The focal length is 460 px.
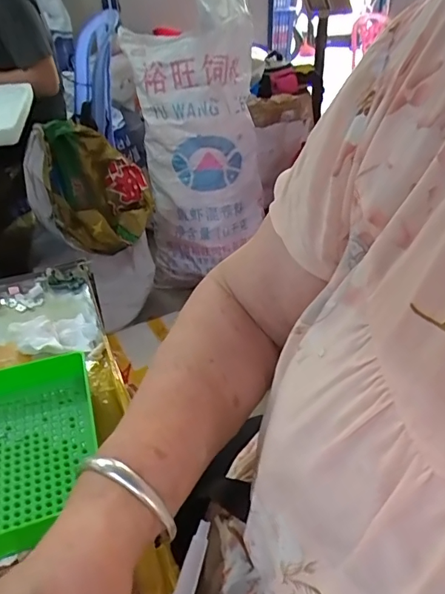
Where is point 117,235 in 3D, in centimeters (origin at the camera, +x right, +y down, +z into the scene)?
(-28.7, -16.9, 124.6)

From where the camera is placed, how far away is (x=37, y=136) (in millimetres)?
1145

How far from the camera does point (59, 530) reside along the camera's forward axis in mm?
209

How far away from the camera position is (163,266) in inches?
63.89

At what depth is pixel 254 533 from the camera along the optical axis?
0.837ft

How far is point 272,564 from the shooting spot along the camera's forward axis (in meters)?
0.243

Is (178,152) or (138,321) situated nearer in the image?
(178,152)

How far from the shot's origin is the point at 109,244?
1.232 metres

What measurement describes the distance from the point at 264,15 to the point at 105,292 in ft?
6.260

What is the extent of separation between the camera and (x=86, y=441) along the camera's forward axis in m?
0.361

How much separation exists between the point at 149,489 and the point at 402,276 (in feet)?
0.533

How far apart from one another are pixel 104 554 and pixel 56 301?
1.202ft

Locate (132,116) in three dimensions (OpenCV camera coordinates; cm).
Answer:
(-44.7, -89.7, 226.8)

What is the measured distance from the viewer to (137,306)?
1569mm

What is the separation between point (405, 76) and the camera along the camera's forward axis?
21.0 centimetres

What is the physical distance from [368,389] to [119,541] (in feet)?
0.427

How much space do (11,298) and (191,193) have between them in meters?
1.000

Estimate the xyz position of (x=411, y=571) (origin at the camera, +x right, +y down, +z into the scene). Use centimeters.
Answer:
(7.2, 10.4, 17.2)

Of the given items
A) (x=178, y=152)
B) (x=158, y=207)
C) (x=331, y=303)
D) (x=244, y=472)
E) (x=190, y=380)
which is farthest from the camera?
(x=158, y=207)

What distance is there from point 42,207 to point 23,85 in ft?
1.218

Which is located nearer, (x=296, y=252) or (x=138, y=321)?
(x=296, y=252)

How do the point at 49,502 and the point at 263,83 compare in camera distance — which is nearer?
the point at 49,502

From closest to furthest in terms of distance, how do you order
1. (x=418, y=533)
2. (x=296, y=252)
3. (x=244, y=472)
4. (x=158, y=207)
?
(x=418, y=533)
(x=296, y=252)
(x=244, y=472)
(x=158, y=207)
